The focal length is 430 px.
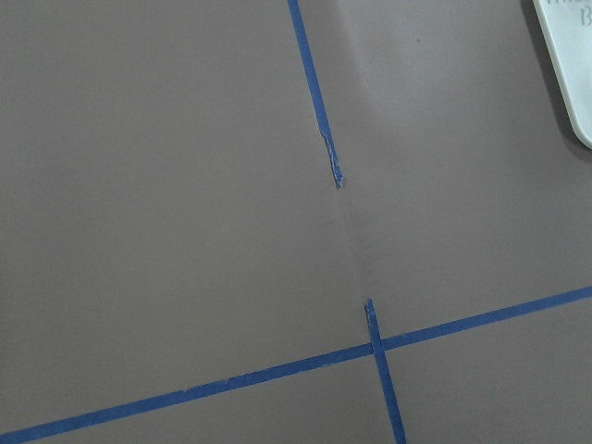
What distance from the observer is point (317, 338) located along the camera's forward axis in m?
0.373

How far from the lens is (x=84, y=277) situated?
358 mm

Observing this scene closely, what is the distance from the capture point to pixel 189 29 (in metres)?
0.414

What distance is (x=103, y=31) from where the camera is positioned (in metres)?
0.402

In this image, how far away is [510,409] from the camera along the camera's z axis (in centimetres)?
38.3

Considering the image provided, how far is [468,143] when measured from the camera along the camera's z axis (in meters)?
0.429

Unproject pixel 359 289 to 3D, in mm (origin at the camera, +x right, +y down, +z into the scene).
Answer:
(56, 59, 386)

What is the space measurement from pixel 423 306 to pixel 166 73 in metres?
0.320

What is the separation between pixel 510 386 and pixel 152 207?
357mm

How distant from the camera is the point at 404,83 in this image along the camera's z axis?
43.2cm

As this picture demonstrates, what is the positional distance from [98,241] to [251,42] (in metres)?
0.235

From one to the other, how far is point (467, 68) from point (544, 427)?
13.87 inches

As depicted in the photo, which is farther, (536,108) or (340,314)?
(536,108)

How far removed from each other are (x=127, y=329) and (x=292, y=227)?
0.537 feet

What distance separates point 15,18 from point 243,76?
21.5cm

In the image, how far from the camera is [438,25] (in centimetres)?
45.1

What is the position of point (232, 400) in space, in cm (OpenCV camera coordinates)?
(-5.3, 14.5, 35.4)

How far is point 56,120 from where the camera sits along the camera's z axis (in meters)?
0.380

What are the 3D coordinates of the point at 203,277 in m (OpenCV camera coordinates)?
(-0.080, 0.046, 0.370)

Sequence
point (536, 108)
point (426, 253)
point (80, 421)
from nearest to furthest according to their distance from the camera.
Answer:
1. point (80, 421)
2. point (426, 253)
3. point (536, 108)

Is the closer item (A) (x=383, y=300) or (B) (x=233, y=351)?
(B) (x=233, y=351)

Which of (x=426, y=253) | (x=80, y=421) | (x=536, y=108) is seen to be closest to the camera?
(x=80, y=421)
